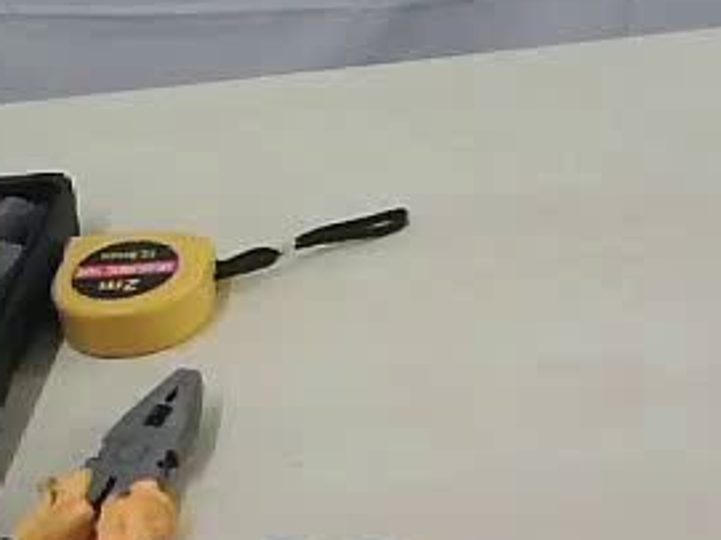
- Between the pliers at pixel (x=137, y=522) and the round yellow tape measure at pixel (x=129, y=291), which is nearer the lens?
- the pliers
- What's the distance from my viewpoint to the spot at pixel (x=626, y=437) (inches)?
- 15.5 inches
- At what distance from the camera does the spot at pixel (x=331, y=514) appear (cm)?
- 37.9 centimeters
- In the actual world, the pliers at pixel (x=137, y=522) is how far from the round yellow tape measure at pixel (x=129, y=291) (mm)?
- 117 millimeters
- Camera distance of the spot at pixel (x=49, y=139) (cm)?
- 62.1 centimeters
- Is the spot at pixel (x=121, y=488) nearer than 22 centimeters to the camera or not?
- nope
